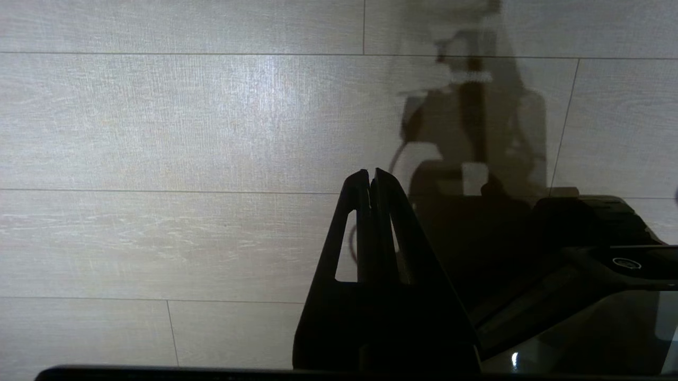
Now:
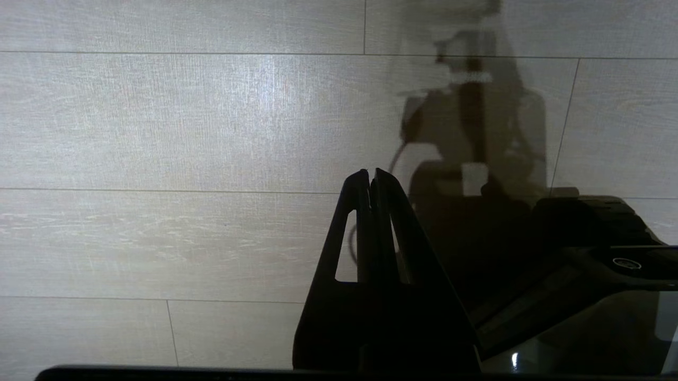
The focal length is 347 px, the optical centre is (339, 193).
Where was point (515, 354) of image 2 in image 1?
[514, 354]
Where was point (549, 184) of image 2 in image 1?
[548, 184]
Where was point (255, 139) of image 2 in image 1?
[254, 139]
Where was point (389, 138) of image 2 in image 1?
[389, 138]
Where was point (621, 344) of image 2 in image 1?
[620, 344]
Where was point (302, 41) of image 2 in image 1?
[302, 41]
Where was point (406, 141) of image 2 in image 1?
[405, 140]
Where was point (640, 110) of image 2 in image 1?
[639, 110]
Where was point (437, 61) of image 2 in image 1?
[437, 61]
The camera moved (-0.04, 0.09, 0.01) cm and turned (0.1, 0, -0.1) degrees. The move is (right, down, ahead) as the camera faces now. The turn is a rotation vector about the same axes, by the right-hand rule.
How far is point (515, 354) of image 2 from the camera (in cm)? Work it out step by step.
In image 1: (514, 354)
Lens distortion: small
With the camera's turn undone = (514, 354) rotated by (-0.1, 0, 0.1) degrees = (514, 355)
Disparity in x = 514 - 515 = -1 px, too small to triangulate
Estimated depth: about 31.5 cm
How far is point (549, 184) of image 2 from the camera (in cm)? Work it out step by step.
In image 1: (548, 184)
Lens distortion: small
With the camera's turn undone = (548, 184) rotated by (-0.1, 0, 0.1) degrees = (548, 185)
Disparity in x = 548 - 549 = -1 px, too small to triangulate
Estimated depth: about 50.9 cm
